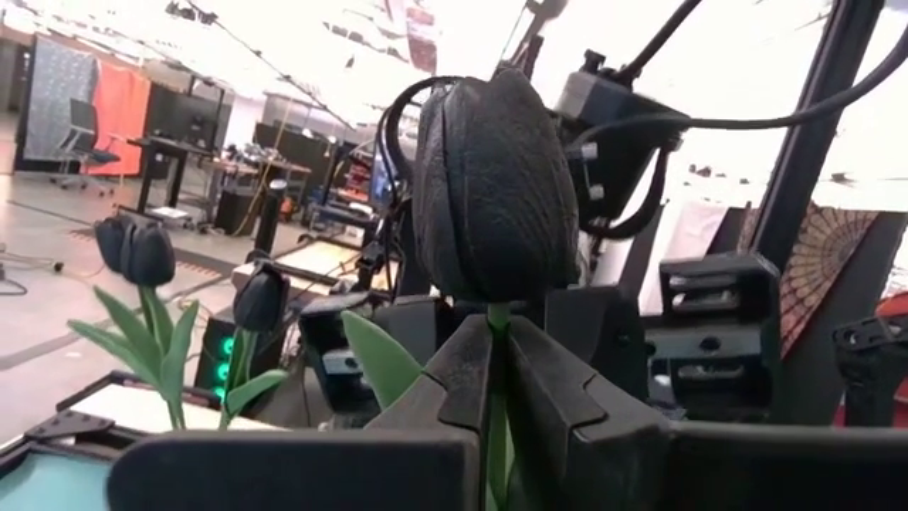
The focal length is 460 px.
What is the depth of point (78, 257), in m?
3.568
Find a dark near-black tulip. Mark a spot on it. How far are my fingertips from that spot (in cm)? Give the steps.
Where the fingertips would meet: at (499, 339), depth ≈ 11.0 cm
Dark near-black tulip: at (146, 254), depth ≈ 32.9 cm
Ahead = object depth - fingertip depth = 32.9 - 11.0 = 21.9 cm
Right of the fingertips ≈ -23.4 cm
Down from the fingertips ≈ -2.2 cm
Distance = √(ahead² + right² + down²) = √(21.9² + (-23.4)² + (-2.2)²) = 32.1 cm
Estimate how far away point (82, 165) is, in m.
5.103
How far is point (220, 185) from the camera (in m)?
5.210
